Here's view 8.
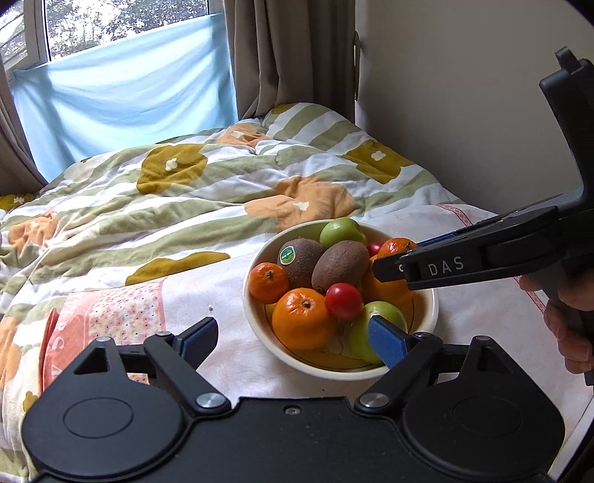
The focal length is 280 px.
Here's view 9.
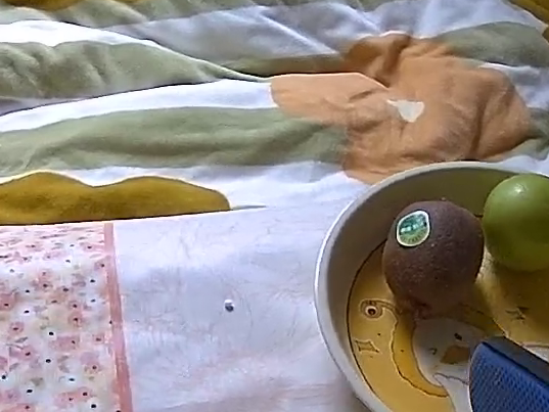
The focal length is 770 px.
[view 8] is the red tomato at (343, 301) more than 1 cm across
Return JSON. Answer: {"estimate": true}
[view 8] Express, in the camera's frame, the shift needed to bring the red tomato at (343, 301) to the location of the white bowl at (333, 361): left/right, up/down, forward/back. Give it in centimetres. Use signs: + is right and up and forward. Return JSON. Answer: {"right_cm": -0.4, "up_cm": -6.0, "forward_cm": 2.1}
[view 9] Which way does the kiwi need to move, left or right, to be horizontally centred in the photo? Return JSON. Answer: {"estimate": "left"}
